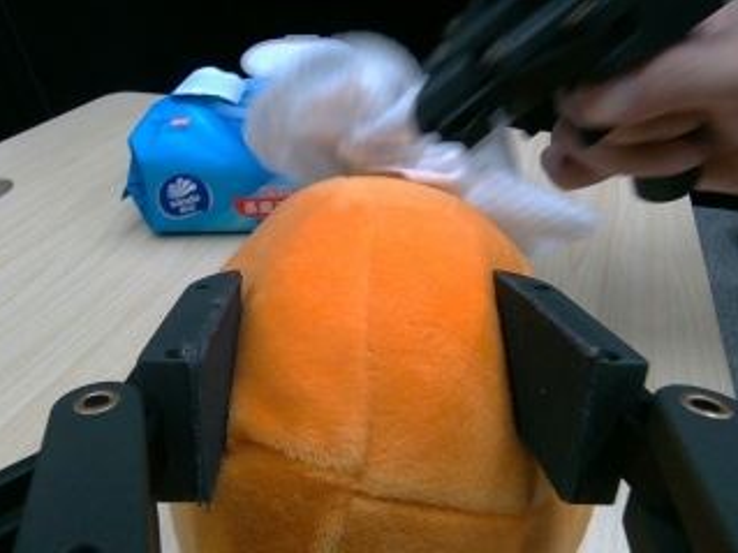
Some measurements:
I'm wondering how far the surface at (440, 450) is from the surface at (530, 517). Answer: around 2.0 centimeters
What distance is there between the surface at (241, 109) and the surface at (424, 445)? Answer: around 27.8 centimeters
Who is nearer to the camera, the surface at (357, 246) or the surface at (618, 186)? Answer: the surface at (357, 246)
How far away from the viewer does the surface at (440, 450) sit? Answer: around 8.0 centimeters
Tell me how far into the scene the surface at (424, 445) sits, measured from the camera. Answer: around 8.0 centimeters
What's the z-distance of the surface at (241, 109) from the camera? Answer: around 30.8 centimeters
Depth reading at the surface at (436, 431)? Answer: around 8.1 centimeters
Guess how far the surface at (530, 517) is from the lens. Answer: around 8.4 centimeters
